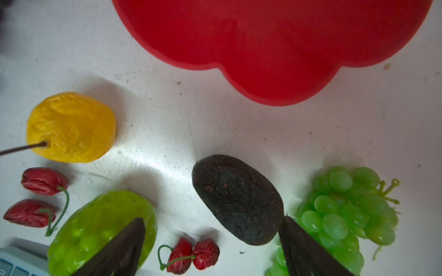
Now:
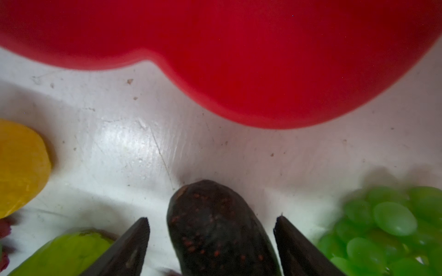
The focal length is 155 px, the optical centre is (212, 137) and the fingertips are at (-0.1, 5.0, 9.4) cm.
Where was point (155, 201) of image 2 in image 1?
[182, 170]
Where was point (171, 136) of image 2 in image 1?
[200, 121]
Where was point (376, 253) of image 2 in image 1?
[331, 202]
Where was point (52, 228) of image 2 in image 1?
[97, 190]
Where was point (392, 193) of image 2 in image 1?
[341, 169]
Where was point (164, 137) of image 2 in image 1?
[195, 122]
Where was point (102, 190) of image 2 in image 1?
[144, 159]
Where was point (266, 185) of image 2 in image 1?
[261, 161]
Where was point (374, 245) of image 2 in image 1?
[330, 198]
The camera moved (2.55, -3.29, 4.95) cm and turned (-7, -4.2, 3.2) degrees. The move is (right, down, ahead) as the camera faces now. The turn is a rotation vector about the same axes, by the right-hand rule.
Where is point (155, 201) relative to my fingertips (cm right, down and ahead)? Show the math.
Match in image 1: (182, 170)
Lens distortion: small
Without the rotation = (182, 170) rotated by (7, 4.2, -3.2) degrees = (195, 152)
Shift in y = 152 - 201 = -49 px
Pixels from centre = 152 - 137 = 15 px
Depth = (focal length * move down - pixels from centre * move ahead) / shift = (155 * (-3.29) - 15 * 4.95) / (-49) = (-509.95 - 74.25) / (-49) = -584.2 / (-49) = 11.9 cm
Right of the camera: about -4.4 cm
Down from the camera: about 4.6 cm
Offset = (right, down, depth) - fingertips = (-4.4, 4.6, 11.9) - (-0.1, 5.0, 9.4) = (-4.3, -0.4, 2.5) cm
Between the fingers? no
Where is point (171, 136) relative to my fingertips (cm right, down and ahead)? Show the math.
Match in image 1: (200, 121)
Lens distortion: small
Without the rotation = (200, 121) rotated by (7, 4.2, -3.2) degrees = (210, 102)
Shift in x = 210 - 171 = 39 px
Pixels from centre = 210 - 212 = -2 px
Depth = (focal length * move right - pixels from centre * move ahead) / shift = (155 * 2.55 - (-2) * 4.95) / 39 = (395.25 - (-9.9)) / 39 = 405.15 / 39 = 10.4 cm
Right of the camera = (x - centre x) * depth / focal length = (171 - 212) * 10.4 / 155 = -2.8 cm
Down from the camera = (y - centre y) * depth / focal length = (136 - 137) * 10.4 / 155 = -0.1 cm
Offset = (right, down, depth) - fingertips = (-2.8, -0.1, 10.4) - (-0.1, 5.0, 9.4) = (-2.7, -5.1, 1.0) cm
Between the fingers? no
